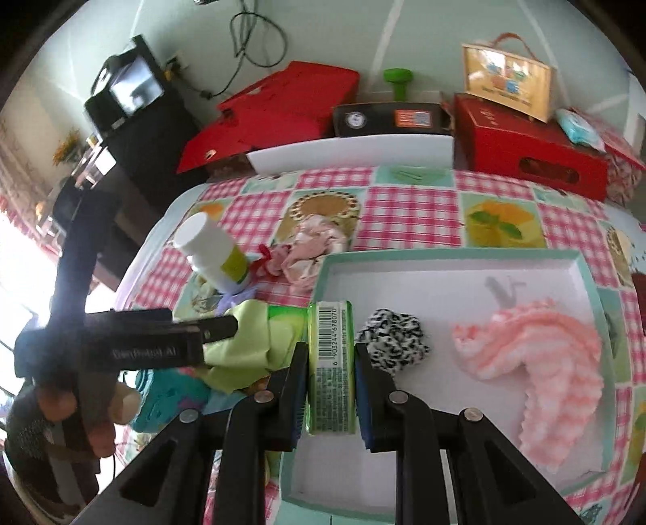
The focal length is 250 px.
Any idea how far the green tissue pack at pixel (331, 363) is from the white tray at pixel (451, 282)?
17.1 centimeters
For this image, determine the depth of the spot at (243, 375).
20.1 centimeters
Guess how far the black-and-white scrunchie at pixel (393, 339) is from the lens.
18.0 centimeters
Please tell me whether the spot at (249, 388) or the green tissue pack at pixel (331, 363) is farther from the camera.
the spot at (249, 388)
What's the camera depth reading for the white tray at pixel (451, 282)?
21.9 centimeters
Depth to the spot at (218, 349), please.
21.0 centimeters
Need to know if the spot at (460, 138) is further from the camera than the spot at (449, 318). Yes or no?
yes
